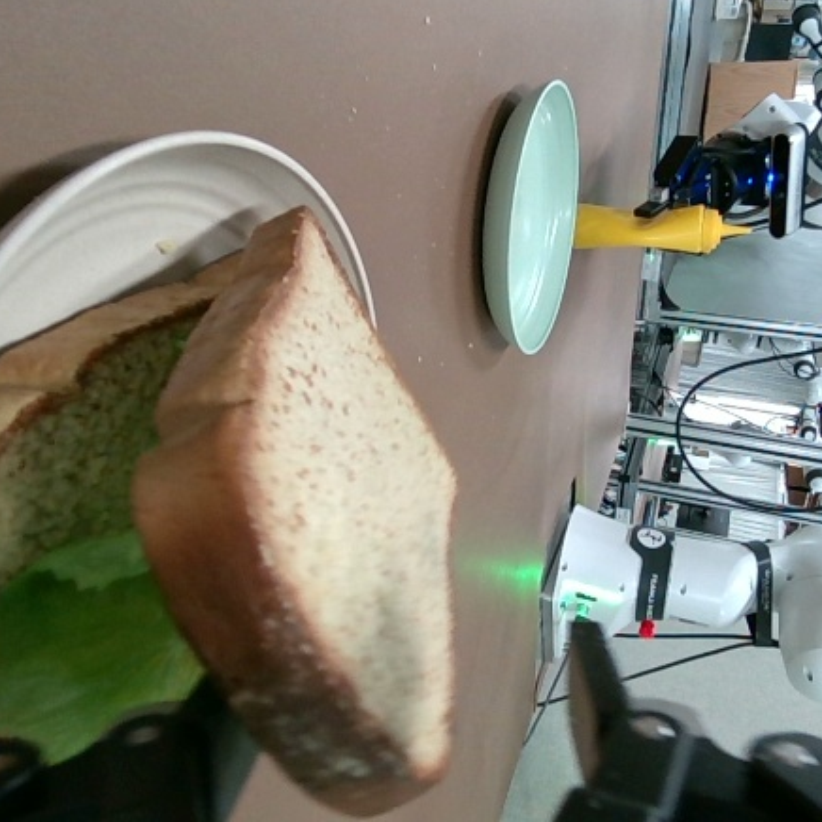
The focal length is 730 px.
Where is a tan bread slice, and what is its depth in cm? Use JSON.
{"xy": [296, 487], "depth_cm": 13.8}
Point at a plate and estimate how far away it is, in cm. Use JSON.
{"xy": [163, 208], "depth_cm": 20.4}
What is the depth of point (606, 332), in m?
1.168
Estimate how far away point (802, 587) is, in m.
0.891
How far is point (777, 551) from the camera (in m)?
0.944
